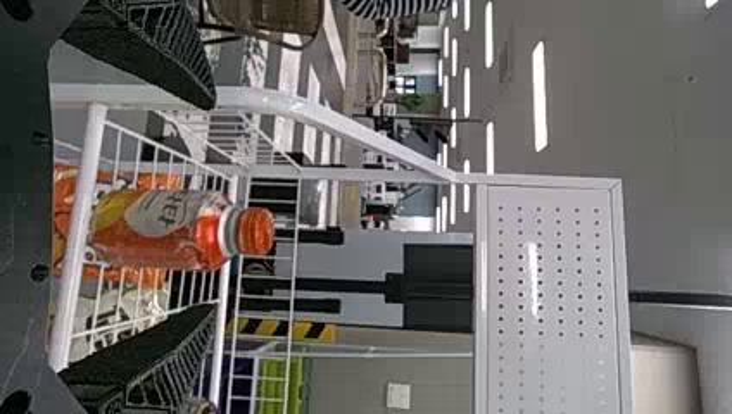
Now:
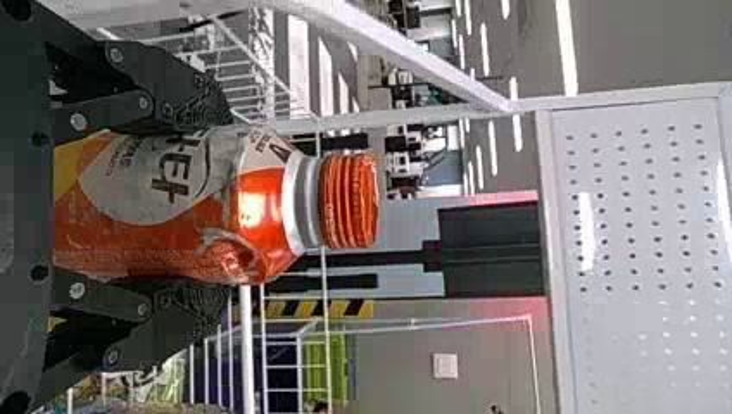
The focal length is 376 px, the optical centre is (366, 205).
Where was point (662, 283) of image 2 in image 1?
[560, 331]
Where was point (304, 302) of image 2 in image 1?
[269, 321]
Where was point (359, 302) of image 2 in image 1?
[321, 326]
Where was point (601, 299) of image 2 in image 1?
[514, 340]
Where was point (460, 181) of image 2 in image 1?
[433, 215]
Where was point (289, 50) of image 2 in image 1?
[279, 74]
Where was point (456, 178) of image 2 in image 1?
[430, 211]
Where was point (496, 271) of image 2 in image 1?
[452, 308]
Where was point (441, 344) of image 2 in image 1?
[396, 374]
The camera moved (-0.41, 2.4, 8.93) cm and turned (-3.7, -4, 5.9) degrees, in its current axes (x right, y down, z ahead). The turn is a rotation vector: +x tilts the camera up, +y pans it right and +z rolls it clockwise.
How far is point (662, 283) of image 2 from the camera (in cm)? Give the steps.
In image 1: (560, 331)
Lens distortion: small
With the camera's turn undone = (560, 331) rotated by (3.7, 4, -5.9) degrees = (602, 287)
Parallax in x = 602 - 662 = -60 px
Pixels from centre = 602 - 366 = 236 px
Depth = (focal length × move right - pixels from centre × move ahead) / parallax = (376 × (-0.41) - 236 × 8.93) / (-60) = (-154.16 - 2107.48) / (-60) = -2261.64 / (-60) = 37.7 cm
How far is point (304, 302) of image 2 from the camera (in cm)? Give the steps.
In image 1: (269, 321)
Lens distortion: small
With the camera's turn undone = (269, 321) rotated by (3.7, 4, -5.9) degrees = (309, 301)
Parallax in x = 309 - 304 = 5 px, too small to triangulate
Estimated depth ≈ 210.5 cm
